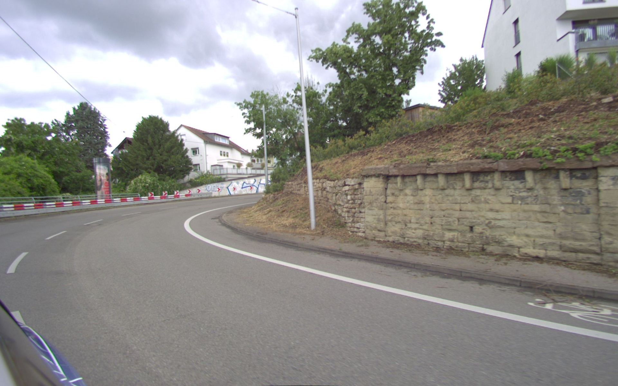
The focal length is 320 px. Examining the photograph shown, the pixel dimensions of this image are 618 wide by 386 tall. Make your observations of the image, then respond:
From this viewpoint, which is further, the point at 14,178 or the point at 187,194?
the point at 187,194

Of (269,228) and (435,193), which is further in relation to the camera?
(269,228)

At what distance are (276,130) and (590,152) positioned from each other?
25.9 meters

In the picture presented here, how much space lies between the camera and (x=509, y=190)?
24.3 feet

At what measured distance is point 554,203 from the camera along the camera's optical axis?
679 centimetres

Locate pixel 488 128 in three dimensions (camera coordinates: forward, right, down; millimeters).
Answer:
(9773, 5607, -1879)

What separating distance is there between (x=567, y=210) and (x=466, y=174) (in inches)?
83.1

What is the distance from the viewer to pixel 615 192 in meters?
6.06

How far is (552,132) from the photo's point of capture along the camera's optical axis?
307 inches

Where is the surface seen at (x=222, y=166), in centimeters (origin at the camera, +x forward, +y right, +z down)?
(5814, -1472, -448)

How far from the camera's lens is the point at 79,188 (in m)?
53.1

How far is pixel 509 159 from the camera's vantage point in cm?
720

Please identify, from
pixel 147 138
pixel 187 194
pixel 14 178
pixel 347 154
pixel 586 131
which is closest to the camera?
pixel 586 131

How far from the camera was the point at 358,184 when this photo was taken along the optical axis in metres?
10.8

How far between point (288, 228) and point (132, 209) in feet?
78.9

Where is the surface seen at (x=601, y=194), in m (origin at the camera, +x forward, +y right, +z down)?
(6.29, 5.82, 0.05)

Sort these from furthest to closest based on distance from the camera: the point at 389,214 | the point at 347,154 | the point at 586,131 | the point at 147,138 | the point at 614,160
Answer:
the point at 147,138, the point at 347,154, the point at 389,214, the point at 586,131, the point at 614,160

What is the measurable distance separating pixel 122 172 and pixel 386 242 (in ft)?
156

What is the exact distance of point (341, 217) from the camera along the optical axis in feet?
38.7

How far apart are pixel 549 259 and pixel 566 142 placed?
2.41 meters

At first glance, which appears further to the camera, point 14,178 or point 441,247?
point 14,178

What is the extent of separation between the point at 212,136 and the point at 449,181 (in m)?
54.9

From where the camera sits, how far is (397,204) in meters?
9.44
